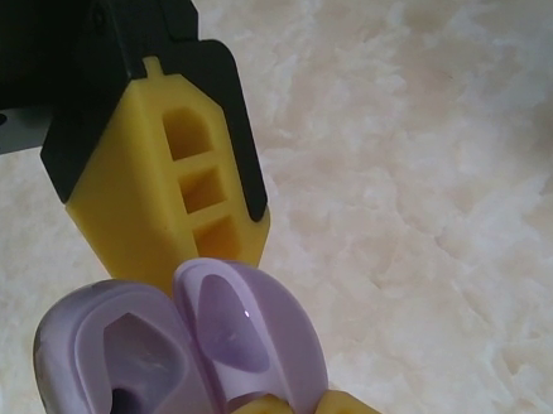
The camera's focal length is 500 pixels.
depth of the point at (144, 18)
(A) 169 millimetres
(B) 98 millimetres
B
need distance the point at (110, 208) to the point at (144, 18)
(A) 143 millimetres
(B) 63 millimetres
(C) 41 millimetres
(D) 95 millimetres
C
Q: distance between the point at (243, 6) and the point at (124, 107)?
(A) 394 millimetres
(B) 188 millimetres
A
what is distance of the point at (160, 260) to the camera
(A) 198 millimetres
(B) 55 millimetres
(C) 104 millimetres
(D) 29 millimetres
C
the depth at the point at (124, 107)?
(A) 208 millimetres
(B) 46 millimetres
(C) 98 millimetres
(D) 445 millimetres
C
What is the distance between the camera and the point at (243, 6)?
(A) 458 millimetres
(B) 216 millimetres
A
